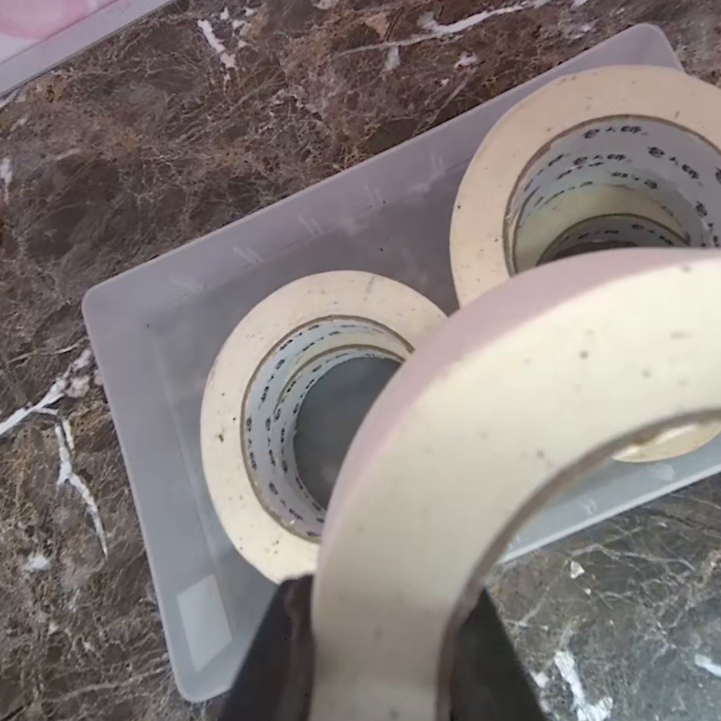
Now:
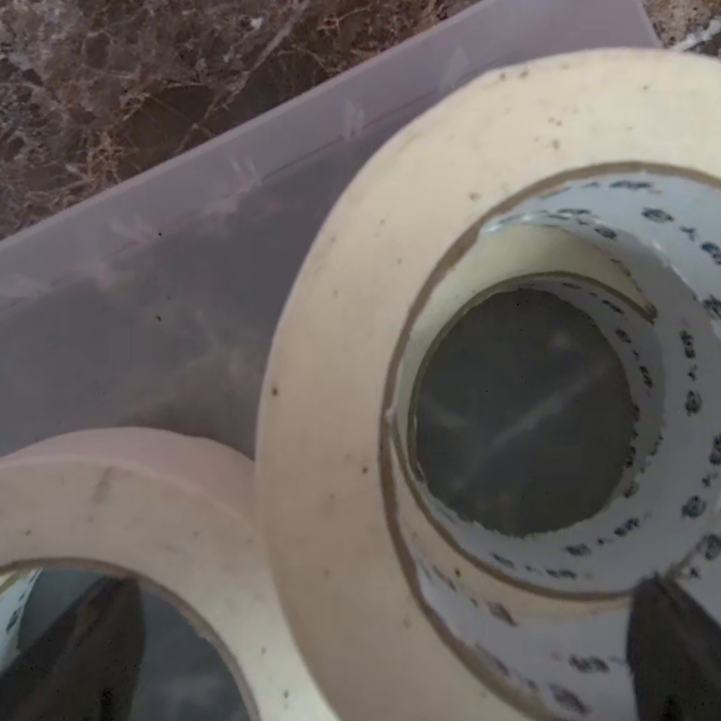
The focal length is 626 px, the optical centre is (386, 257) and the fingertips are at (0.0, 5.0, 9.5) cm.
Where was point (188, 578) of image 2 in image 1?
[408, 329]
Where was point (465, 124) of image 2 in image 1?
[545, 103]
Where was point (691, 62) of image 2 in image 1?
[661, 70]
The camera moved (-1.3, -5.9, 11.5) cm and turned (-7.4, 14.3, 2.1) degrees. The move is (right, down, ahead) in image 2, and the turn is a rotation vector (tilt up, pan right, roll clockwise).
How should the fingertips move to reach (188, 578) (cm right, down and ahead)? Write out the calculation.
Same point in image 1: (408, 329)
Lens distortion: small
Corrected for the turn = (408, 329) rotated by (7.4, -14.3, -2.1) degrees = (251, 250)
Disparity in y = 250 − 578 = -328 px
Pixels from centre = 250 − 257 = -7 px
Depth = (focal length × move down − pixels from centre × move ahead) ÷ disparity = (626 × (-5.9) − (-7) × 11.5) ÷ (-328) = (-3693.4 − (-80.5)) ÷ (-328) = -3612.9 ÷ (-328) = 11.0 cm
Right of the camera ≈ -3.5 cm
Down from the camera ≈ 5.3 cm
Offset = (right, down, depth) − fingertips = (-3.5, 5.3, 11.0) − (0.0, 5.0, 9.5) = (-3.5, 0.3, 1.5) cm
Between the fingers? maybe
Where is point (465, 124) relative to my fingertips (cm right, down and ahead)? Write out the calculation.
Same point in image 1: (545, 103)
Lens distortion: small, but non-square pixels can throw off triangulation
Depth ≈ 9.6 cm
Right of the camera = (x − centre x) × depth ÷ focal length = (465 − 386) × 9.6 ÷ 626 = 1.2 cm
Down from the camera = (y − centre y) × depth ÷ focal length = (124 − 257) × 9.6 ÷ 626 = -2.0 cm
Offset = (right, down, depth) − fingertips = (1.2, -2.0, 9.6) − (0.0, 5.0, 9.5) = (1.2, -7.0, 0.1) cm
Between the fingers? no
